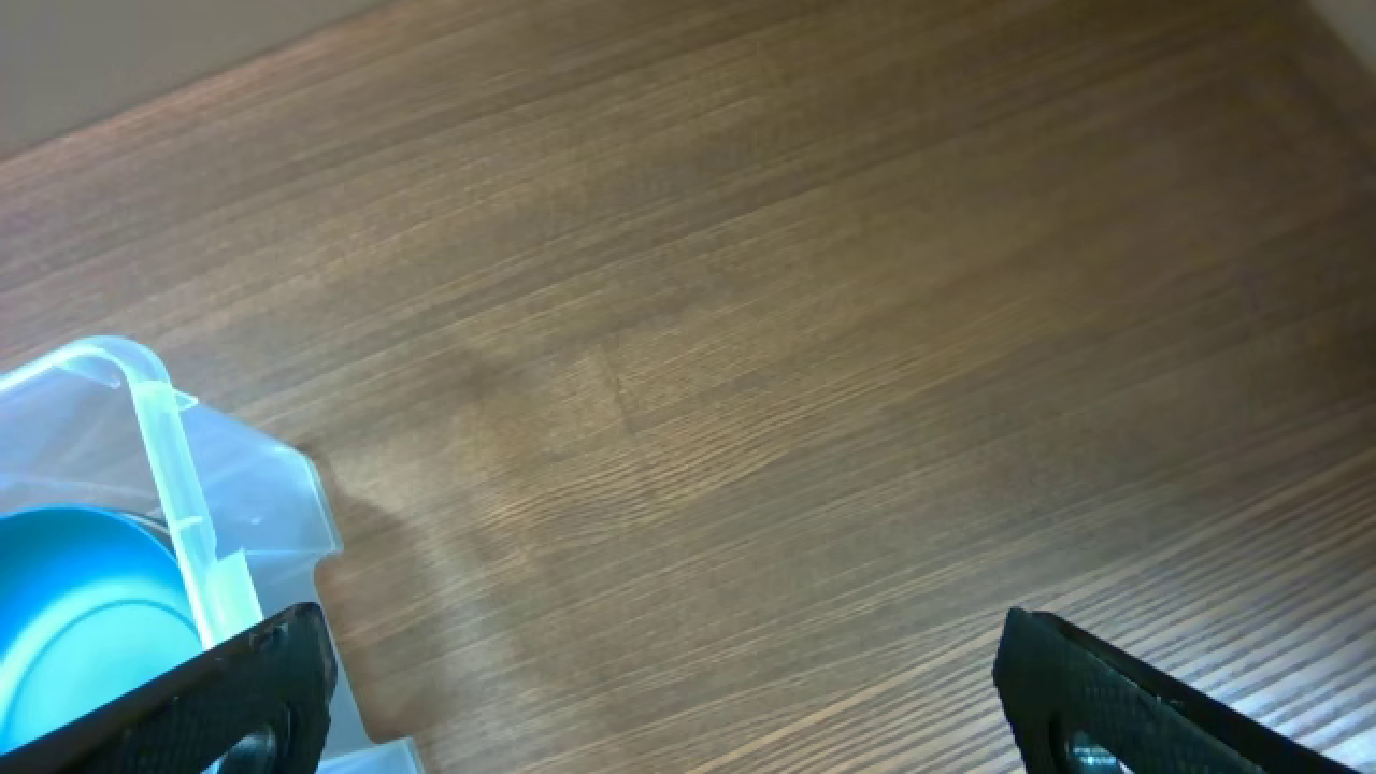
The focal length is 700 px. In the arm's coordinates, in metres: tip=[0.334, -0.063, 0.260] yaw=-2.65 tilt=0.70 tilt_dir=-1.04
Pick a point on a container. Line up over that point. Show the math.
Container: pixel (117, 448)
Spot straight below the gripper: (698, 595)
Gap right in the picture: about -0.262 m
Gap up in the picture: about 0.061 m
Picture right, in the arm's axes = (cos(yaw), sin(yaw)) = (cos(-2.65), sin(-2.65)) = (-0.882, -0.472)
Picture up, in the arm's axes = (-sin(yaw), cos(yaw)) = (0.472, -0.882)
Move = gap right * picture right + gap up * picture up = -0.262 * (-0.882, -0.472) + 0.061 * (0.472, -0.882) = (0.260, 0.070) m
Target = tip + move = (0.334, -0.063) + (0.260, 0.070) = (0.594, 0.007) m
Length of the move = sqrt(0.260^2 + 0.070^2) = 0.269 m
Already lined up (within 0.02 m)? 0.269 >= 0.02, so no
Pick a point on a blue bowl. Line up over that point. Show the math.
Blue bowl: pixel (97, 631)
Spot straight below the gripper: (698, 595)
Gap right in the picture: about -0.294 m
Gap up in the picture: about -0.021 m
Picture right, in the arm's axes = (cos(yaw), sin(yaw)) = (cos(-2.65), sin(-2.65)) = (-0.882, -0.472)
Picture up, in the arm's axes = (-sin(yaw), cos(yaw)) = (0.472, -0.882)
Move = gap right * picture right + gap up * picture up = -0.294 * (-0.882, -0.472) + (-0.021) * (0.472, -0.882) = (0.249, 0.157) m
Target = tip + move = (0.334, -0.063) + (0.249, 0.157) = (0.583, 0.094) m
Length of the move = sqrt(0.249^2 + 0.157^2) = 0.294 m
Already lined up (within 0.02 m)? 0.294 >= 0.02, so no
